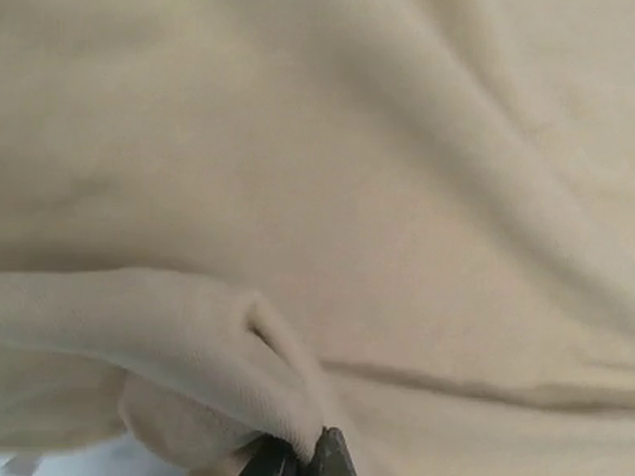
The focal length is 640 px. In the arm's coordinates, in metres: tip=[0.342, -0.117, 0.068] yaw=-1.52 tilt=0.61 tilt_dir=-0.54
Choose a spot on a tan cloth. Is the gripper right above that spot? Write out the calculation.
Tan cloth: pixel (533, 178)
Spot straight below the gripper: (290, 412)
Error right in the picture ≈ 0.104 m
Error up in the picture ≈ 0.050 m
Picture right, in the arm's axes = (cos(yaw), sin(yaw)) = (cos(-1.52), sin(-1.52)) = (0.051, -0.999)
Picture up, in the arm's axes = (-sin(yaw), cos(yaw)) = (0.999, 0.051)
Move = error right · picture right + error up · picture up = 0.104 · (0.051, -0.999) + 0.050 · (0.999, 0.051) = (0.055, -0.101) m
Goal = tip + move = (0.342, -0.117) + (0.055, -0.101) = (0.397, -0.218) m
Distance to move = √(0.055² + (-0.101)²) = 0.115 m
Lined up (within 0.02 m)? 0.115 ≥ 0.02, so no
